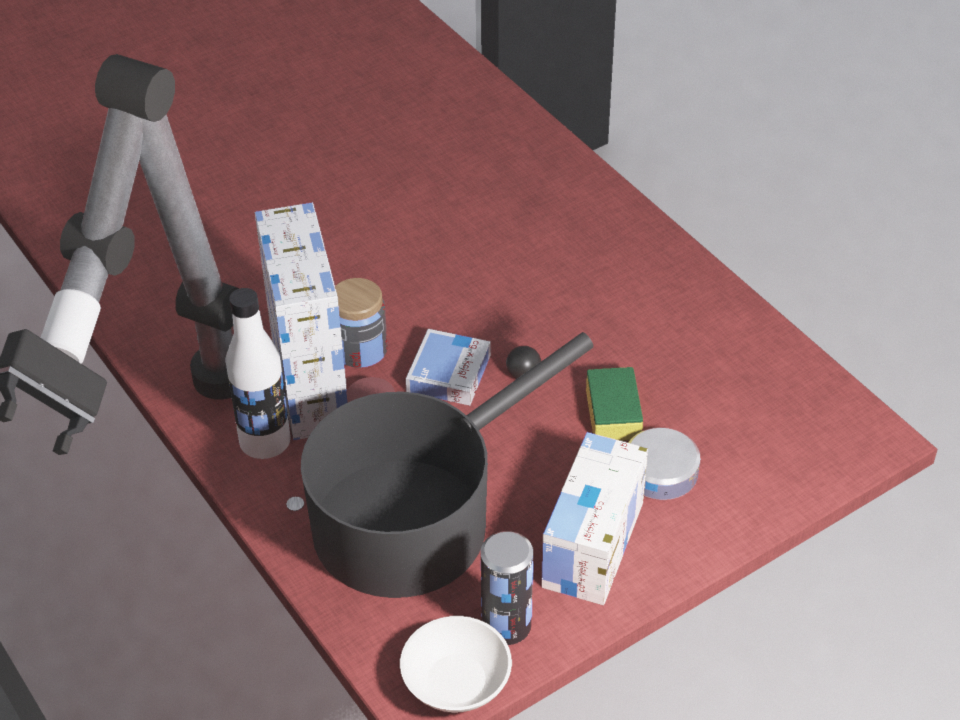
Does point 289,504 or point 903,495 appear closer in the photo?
point 289,504

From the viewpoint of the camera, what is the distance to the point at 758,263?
3.395 meters

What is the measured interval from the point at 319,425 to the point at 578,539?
312mm

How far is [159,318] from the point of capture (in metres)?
2.150

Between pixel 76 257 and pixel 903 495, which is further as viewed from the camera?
pixel 903 495

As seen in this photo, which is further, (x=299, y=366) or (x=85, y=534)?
(x=85, y=534)

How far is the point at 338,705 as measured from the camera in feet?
8.856

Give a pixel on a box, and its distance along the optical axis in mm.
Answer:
(594, 518), 1801 mm

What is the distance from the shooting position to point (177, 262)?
6.223ft

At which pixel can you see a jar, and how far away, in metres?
(361,322), 2.030 metres

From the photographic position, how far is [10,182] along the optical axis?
7.660 ft

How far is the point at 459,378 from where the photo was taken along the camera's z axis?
6.691 feet

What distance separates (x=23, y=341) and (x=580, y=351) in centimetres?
60.3

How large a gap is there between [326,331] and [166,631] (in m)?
1.079

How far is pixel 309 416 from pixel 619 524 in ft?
1.320

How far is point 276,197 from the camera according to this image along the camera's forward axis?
90.88 inches

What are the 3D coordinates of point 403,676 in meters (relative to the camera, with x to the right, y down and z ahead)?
(-0.078, 0.321, 1.741)

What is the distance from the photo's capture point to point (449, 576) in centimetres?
185.3

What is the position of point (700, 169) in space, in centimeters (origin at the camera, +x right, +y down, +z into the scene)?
(46.2, -39.9, 359.6)
